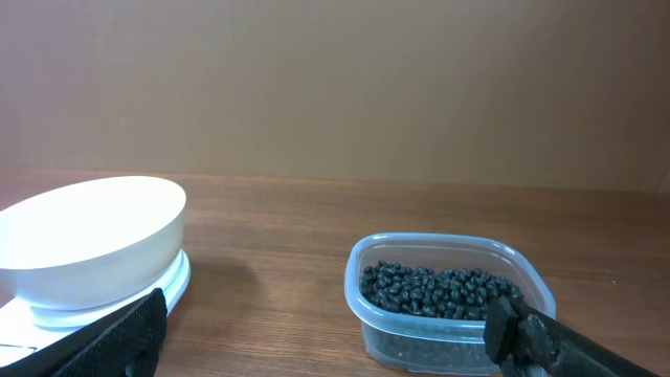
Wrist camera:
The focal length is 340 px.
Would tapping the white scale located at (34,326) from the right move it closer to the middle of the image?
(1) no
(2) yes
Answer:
(1) no
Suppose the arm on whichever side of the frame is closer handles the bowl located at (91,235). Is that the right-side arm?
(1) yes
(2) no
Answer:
(2) no
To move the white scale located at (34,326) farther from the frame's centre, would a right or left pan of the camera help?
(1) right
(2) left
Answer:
(1) right
